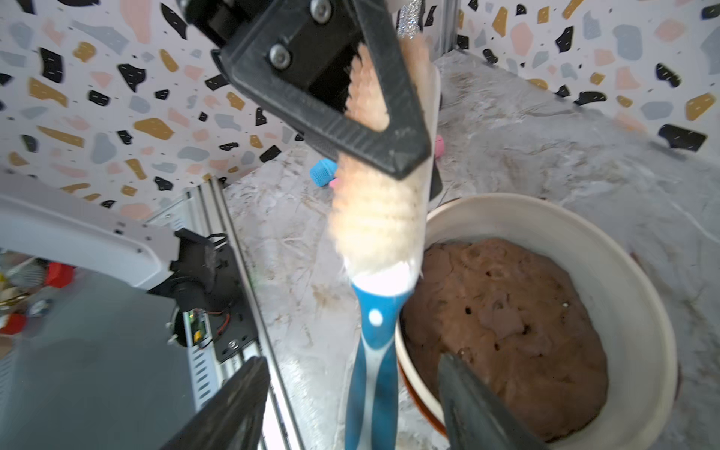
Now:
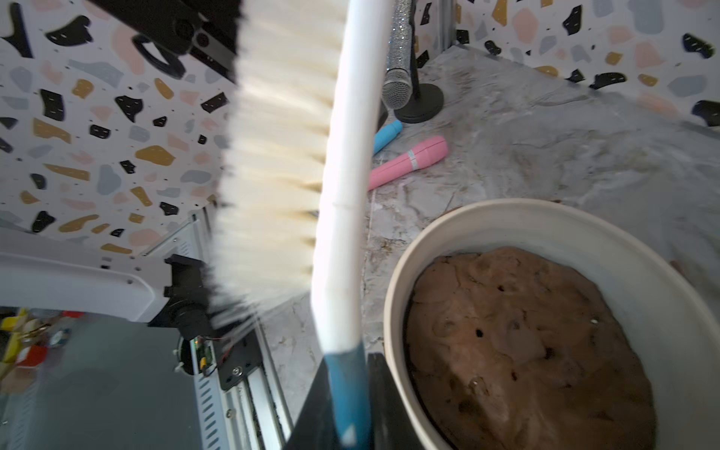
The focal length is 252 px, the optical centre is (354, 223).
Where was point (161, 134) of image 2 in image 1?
[162, 107]
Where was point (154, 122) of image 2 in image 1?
[156, 94]
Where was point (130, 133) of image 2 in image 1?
[130, 103]
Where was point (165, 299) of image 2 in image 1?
[169, 273]
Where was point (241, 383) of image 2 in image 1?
[236, 355]
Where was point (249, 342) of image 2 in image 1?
[245, 318]
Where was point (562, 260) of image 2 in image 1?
[542, 252]
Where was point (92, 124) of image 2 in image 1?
[92, 90]
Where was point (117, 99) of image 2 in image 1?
[120, 67]
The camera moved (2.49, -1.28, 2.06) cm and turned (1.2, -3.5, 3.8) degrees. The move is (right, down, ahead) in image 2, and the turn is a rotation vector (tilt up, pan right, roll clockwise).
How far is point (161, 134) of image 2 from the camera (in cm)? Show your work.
Same point in image 1: (162, 107)
Lens distortion: small, but non-square pixels can throw off triangulation
Depth ≈ 50.3 cm
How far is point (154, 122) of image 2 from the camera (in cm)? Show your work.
Same point in image 1: (156, 94)
Lens distortion: small, but non-square pixels can throw off triangulation
Depth ≈ 48.5 cm
